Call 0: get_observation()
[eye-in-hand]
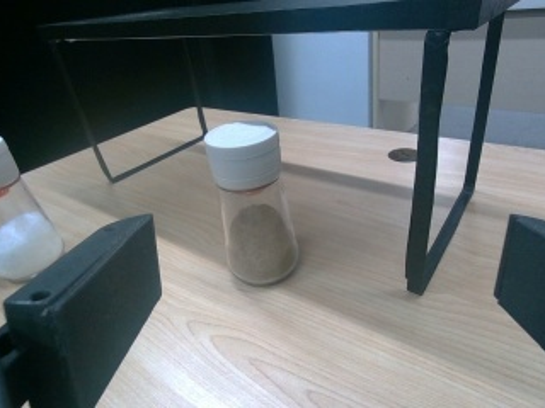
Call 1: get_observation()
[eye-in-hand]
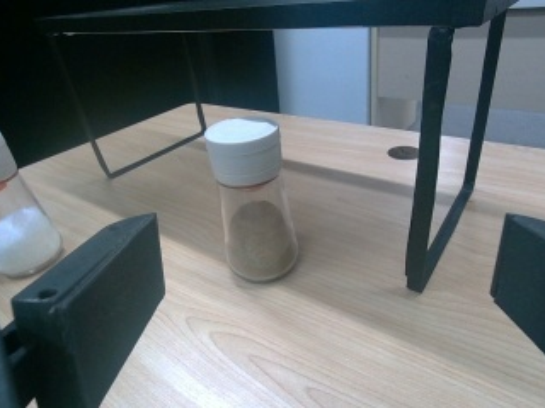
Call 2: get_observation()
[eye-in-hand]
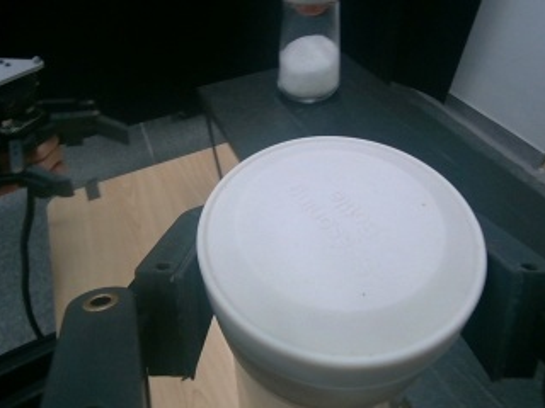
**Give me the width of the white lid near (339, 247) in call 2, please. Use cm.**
It's about 6.2 cm across.

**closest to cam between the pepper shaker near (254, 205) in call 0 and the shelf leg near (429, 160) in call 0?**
That would be the shelf leg.

